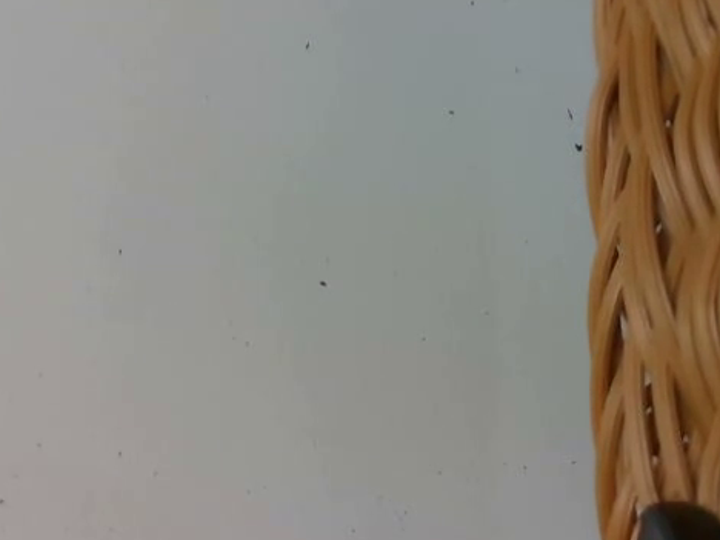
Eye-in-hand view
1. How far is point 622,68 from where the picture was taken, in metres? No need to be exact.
0.14 metres
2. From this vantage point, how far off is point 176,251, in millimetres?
246 millimetres
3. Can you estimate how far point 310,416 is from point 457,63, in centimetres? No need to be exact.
12 centimetres
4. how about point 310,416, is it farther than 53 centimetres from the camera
no
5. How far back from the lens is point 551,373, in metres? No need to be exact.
0.28 metres
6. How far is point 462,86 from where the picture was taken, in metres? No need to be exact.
0.29 metres
